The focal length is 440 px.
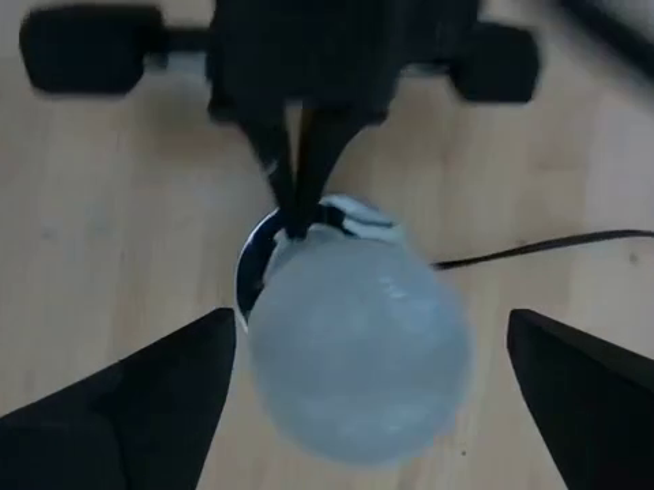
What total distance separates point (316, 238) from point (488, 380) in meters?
0.14

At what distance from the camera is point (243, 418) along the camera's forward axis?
0.25m

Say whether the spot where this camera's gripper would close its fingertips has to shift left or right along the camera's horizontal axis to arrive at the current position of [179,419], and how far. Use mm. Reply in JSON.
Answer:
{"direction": "left", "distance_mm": 37}

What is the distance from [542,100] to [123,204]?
24.5cm

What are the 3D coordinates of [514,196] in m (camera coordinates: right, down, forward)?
(0.109, -0.028, 0.256)

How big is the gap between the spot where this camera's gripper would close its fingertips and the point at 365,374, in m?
0.01

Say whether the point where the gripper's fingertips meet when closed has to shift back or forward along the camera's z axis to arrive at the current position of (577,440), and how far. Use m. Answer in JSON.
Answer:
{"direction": "back", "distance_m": 0.029}

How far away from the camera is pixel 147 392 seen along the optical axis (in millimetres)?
67

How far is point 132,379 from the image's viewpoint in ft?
0.23

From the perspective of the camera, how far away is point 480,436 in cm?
26.2

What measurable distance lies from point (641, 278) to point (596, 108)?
106 mm

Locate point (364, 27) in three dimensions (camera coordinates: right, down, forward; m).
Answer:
(0.009, -0.052, 0.106)

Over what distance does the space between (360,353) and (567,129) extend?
219mm

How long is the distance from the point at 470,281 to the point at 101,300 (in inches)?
8.20

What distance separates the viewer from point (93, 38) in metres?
0.15

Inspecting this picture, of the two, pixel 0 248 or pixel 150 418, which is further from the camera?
pixel 0 248

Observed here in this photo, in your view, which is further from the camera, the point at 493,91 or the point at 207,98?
the point at 207,98

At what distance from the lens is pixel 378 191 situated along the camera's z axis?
0.25 meters

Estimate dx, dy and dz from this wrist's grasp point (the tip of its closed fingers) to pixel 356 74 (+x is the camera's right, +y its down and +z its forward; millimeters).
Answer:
(-3, -63, 5)

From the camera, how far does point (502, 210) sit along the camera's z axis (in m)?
0.26

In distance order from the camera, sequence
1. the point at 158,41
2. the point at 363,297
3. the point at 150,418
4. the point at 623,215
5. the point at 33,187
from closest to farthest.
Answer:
1. the point at 150,418
2. the point at 363,297
3. the point at 158,41
4. the point at 33,187
5. the point at 623,215

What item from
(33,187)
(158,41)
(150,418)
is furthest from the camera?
(33,187)

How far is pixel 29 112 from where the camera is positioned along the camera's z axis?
23.4 cm

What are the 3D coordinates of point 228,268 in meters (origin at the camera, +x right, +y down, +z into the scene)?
(-0.055, 0.013, 0.246)

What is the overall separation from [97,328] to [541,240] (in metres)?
0.26

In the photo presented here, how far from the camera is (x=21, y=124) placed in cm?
23.4

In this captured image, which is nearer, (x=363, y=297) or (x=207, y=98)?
(x=363, y=297)
